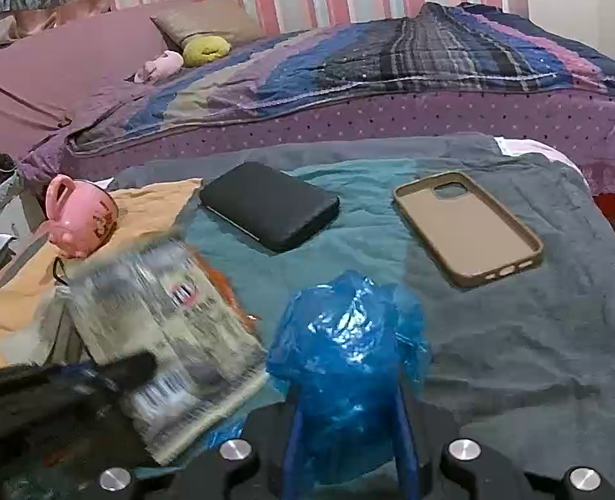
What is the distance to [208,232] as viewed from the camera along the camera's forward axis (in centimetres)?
39.4

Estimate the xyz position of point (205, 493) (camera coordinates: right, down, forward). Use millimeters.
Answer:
(-20, 44, 63)

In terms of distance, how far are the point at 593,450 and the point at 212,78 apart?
4.336 feet

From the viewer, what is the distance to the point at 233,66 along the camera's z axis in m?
1.34

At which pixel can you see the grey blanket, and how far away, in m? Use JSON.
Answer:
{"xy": [542, 350], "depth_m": 0.196}

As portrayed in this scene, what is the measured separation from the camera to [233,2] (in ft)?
8.30

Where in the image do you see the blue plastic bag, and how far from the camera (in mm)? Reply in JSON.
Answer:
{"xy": [347, 342], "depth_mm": 104}

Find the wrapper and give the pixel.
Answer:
[168,323]

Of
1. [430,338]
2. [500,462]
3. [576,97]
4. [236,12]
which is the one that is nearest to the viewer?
[500,462]

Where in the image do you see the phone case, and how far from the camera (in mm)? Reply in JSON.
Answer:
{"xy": [467, 224], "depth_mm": 303}

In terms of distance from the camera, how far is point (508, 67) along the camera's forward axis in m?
0.77

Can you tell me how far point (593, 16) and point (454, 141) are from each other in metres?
2.03

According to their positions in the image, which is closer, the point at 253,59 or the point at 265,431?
the point at 265,431

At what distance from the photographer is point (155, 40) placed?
218.7 centimetres

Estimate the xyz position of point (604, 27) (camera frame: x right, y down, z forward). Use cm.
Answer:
(154.1, -123.6, 146.5)

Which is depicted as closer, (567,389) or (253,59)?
(567,389)

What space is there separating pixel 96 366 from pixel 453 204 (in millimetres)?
297

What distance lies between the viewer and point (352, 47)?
118.0cm

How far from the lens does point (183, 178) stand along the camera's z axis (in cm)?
51.0

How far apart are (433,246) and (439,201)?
76 millimetres

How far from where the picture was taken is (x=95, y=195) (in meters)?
0.42
